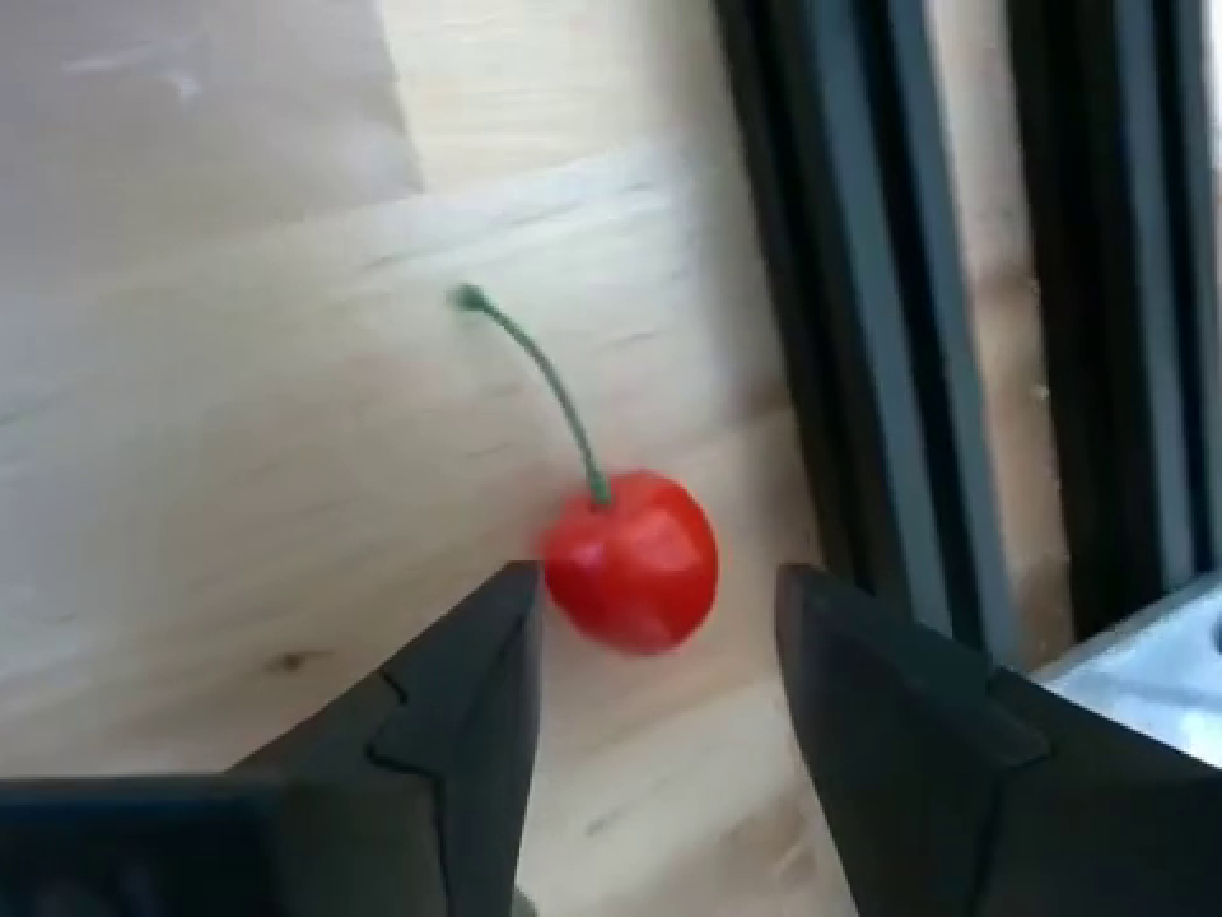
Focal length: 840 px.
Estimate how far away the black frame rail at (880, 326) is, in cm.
11.9
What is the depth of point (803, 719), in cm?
9.7
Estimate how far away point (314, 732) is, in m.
0.063
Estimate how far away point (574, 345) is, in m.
0.121
